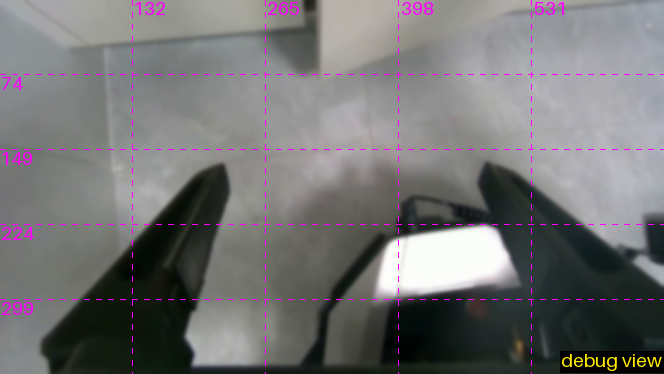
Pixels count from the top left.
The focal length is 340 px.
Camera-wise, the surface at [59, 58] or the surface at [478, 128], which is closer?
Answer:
the surface at [59, 58]
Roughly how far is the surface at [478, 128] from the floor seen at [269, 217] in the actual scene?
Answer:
19.2 in
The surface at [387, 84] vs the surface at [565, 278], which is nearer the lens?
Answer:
the surface at [565, 278]
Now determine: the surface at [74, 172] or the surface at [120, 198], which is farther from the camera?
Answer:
the surface at [120, 198]
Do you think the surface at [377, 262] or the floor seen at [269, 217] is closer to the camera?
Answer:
the surface at [377, 262]
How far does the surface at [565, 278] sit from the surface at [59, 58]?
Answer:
29.8 in
